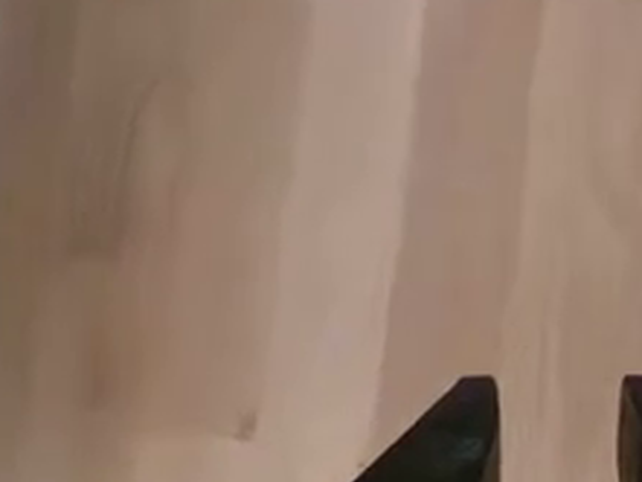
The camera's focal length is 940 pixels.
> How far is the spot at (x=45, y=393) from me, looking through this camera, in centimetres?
40.1 cm, roughly.
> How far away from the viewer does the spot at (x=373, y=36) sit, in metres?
Roughly 0.386 m.
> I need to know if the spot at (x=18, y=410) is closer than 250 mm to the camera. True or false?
false
